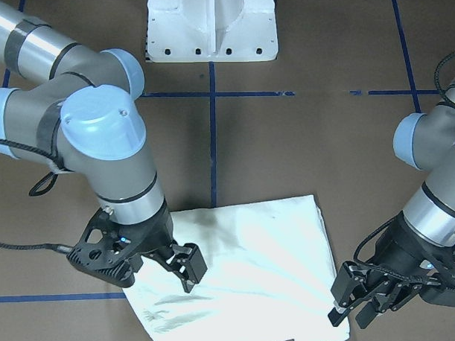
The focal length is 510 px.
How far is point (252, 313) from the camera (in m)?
0.804
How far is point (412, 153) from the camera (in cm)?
73.7
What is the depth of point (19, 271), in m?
0.838
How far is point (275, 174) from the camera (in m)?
0.931
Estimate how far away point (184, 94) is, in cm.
99.9
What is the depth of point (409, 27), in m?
1.093
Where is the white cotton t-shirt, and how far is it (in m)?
(270, 266), 0.823 m
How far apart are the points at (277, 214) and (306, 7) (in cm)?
52.2
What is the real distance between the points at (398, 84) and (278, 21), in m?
0.280
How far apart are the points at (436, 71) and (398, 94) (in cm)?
9.9
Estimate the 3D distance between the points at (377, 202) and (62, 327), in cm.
56.7
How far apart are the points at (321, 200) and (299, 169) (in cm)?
7.4
